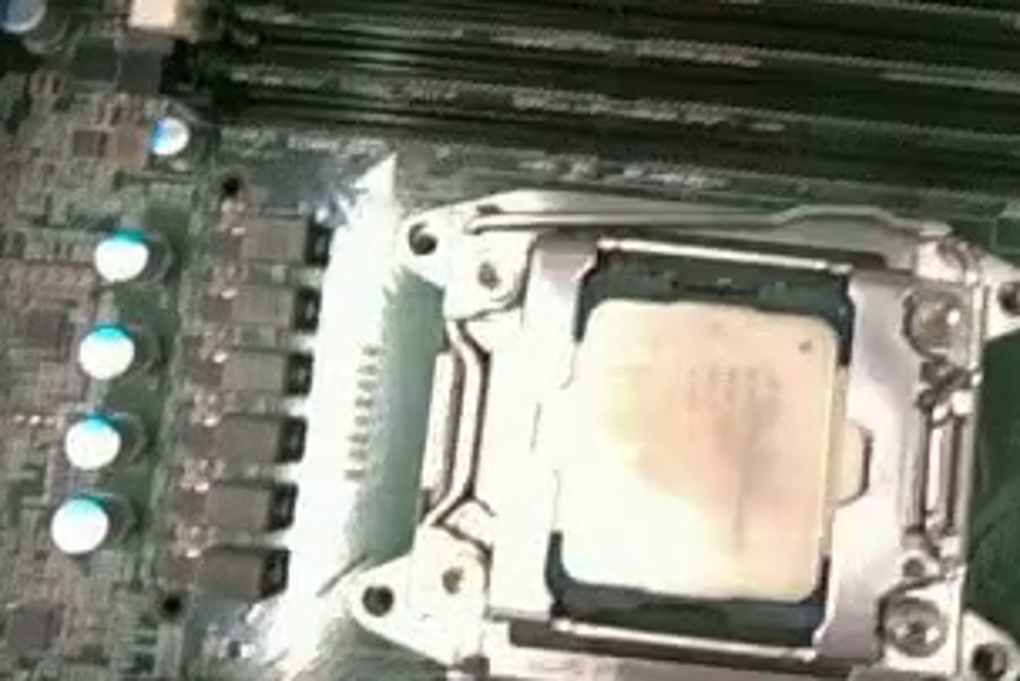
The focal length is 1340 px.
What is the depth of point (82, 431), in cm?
20.0
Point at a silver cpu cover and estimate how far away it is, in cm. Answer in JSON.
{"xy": [699, 471], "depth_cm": 19.9}
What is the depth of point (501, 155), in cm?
21.3
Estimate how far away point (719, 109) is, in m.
0.213
